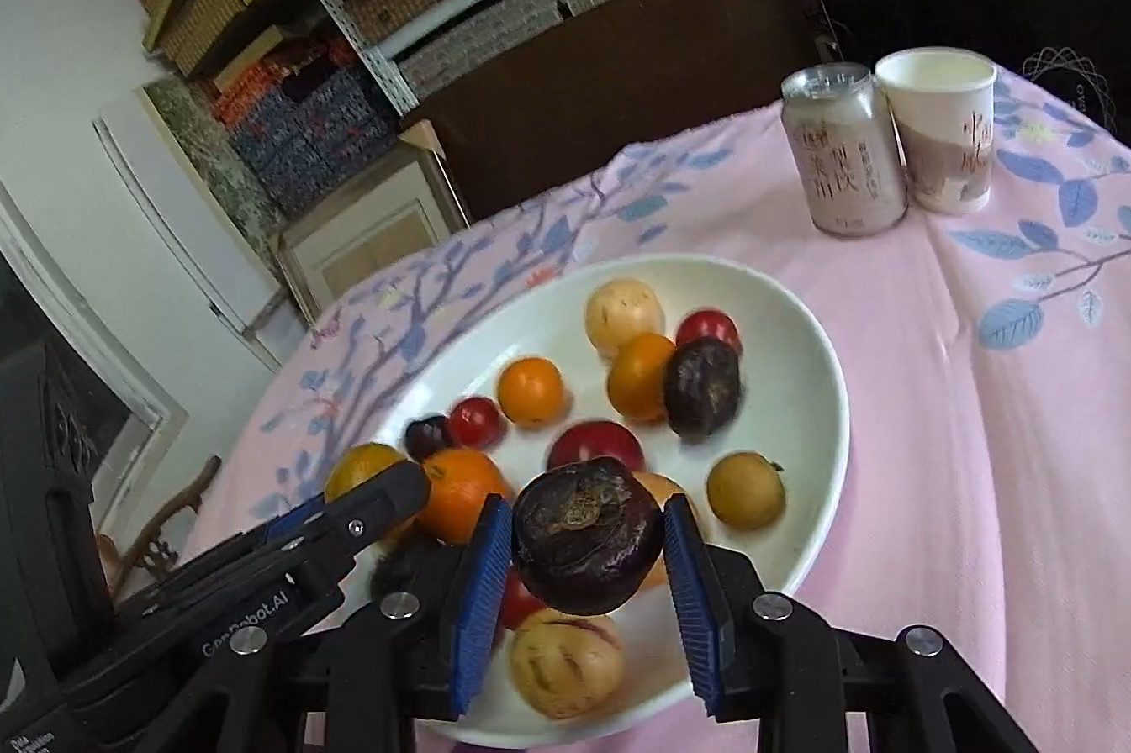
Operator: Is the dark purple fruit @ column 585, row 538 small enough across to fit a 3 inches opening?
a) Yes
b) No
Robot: a
